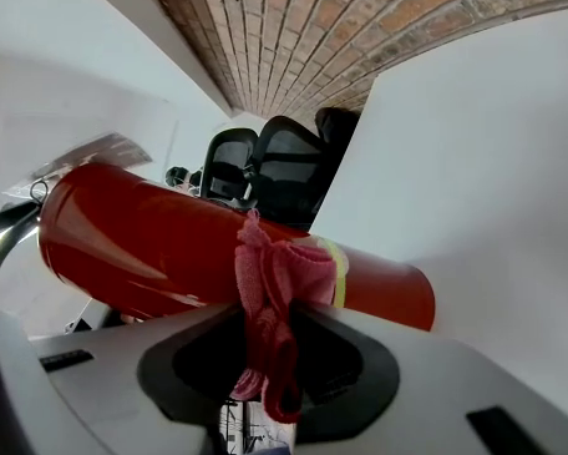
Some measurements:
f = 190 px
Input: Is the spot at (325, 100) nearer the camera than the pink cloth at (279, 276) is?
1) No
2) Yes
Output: 1
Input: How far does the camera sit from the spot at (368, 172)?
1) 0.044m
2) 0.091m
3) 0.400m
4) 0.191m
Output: 3
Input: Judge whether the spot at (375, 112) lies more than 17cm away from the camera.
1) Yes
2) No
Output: 1
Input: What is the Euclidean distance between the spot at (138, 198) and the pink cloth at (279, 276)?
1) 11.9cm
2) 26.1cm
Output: 1
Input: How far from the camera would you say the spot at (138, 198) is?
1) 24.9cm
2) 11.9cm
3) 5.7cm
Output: 2
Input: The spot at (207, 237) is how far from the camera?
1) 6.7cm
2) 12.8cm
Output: 2
